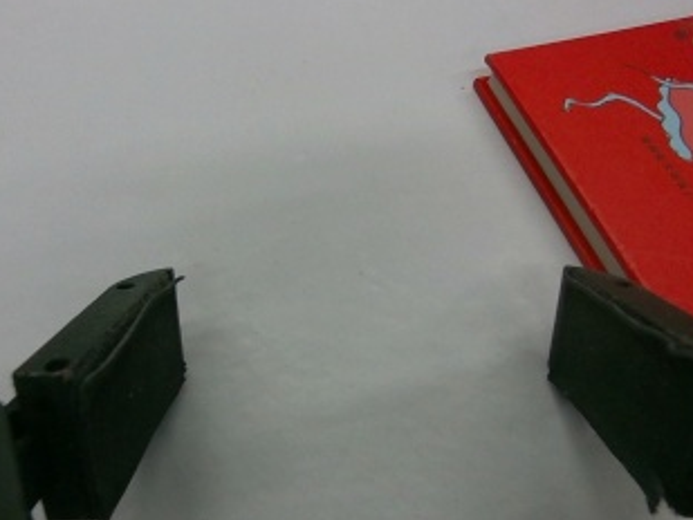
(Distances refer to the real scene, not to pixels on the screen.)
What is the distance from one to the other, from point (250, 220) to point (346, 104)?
0.153 ft

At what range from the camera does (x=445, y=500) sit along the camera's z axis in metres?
0.092

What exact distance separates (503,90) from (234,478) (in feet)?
0.379

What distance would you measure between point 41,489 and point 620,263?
0.111m

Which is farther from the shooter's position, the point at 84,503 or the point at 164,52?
the point at 164,52

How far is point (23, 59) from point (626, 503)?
19.2 centimetres

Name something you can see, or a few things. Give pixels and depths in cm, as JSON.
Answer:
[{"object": "red book", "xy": [682, 160], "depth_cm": 11.8}]

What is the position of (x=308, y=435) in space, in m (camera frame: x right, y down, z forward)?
(-0.008, 0.035, 0.096)

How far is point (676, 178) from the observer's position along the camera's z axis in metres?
0.115

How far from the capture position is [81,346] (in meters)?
0.063

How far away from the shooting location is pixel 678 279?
102 mm

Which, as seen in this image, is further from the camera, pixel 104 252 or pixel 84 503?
pixel 104 252

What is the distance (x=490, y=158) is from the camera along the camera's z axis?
132mm

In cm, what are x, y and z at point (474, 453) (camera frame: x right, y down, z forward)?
(2.5, 3.8, 9.6)

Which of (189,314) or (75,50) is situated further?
(75,50)

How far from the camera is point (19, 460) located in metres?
0.057

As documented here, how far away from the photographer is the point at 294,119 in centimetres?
13.6

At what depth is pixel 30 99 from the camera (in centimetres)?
13.6
